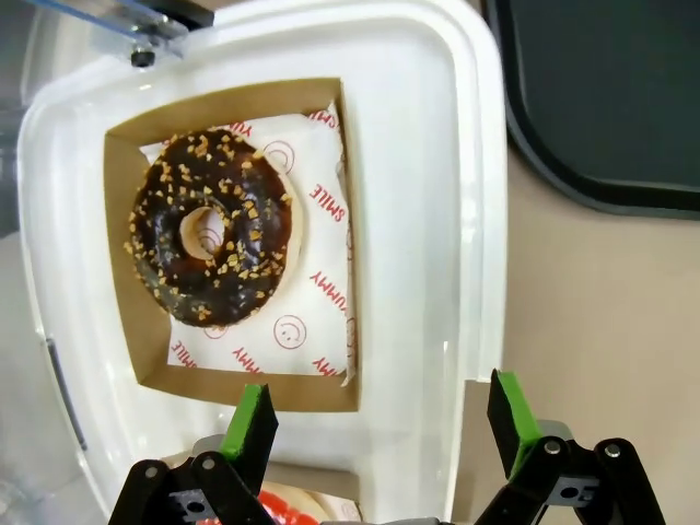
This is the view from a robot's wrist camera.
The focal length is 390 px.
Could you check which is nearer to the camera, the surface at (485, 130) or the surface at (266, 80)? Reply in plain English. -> The surface at (485, 130) is closer.
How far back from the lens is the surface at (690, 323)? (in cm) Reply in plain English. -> I'd say 16.7 cm.
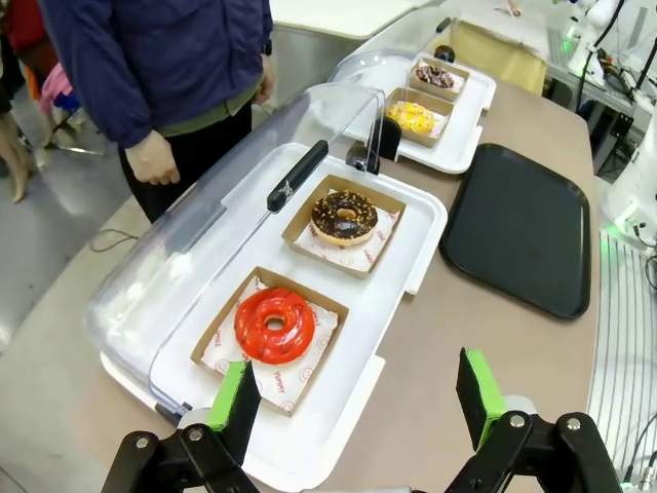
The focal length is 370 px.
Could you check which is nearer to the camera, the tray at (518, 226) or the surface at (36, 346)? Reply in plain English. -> The tray at (518, 226) is closer.
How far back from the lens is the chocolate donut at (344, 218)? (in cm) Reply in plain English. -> I'd say 52.2 cm.
